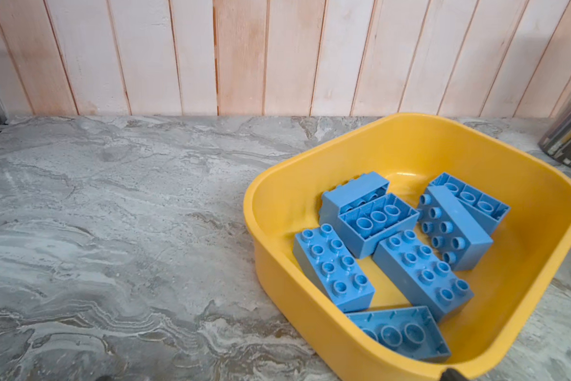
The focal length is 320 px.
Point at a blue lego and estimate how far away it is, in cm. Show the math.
Location: (329, 264)
Opposite edges: (304, 230), (359, 310)
Size in pixels = √((359 − 304)² + (310 − 230)²) = 97 px
Real size ≈ 6.7 cm
Depth = focal length × real size / size in pixels = 320 × 6.7 / 97 = 22.1 cm
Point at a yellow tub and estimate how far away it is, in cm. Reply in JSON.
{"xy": [412, 146], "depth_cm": 33.2}
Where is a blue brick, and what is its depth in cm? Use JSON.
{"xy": [403, 329], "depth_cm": 20.9}
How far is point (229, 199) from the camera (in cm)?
30.5
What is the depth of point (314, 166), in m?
0.26
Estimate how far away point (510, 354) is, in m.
0.21
